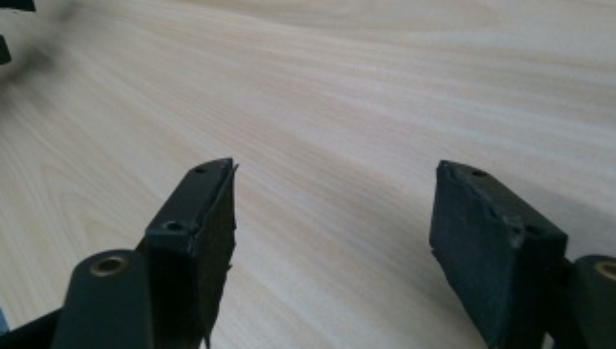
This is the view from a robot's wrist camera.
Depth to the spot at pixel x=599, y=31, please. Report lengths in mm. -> approx. 138 mm
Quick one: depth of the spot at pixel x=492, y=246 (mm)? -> approx. 76 mm
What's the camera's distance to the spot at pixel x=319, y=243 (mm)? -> approx. 155 mm
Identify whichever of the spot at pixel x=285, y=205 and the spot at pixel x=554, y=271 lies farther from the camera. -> the spot at pixel x=285, y=205
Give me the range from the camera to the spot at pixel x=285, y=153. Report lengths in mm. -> approx. 180 mm
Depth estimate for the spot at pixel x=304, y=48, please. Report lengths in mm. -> approx. 201 mm
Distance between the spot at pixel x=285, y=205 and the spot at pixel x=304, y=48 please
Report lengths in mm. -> approx. 81 mm
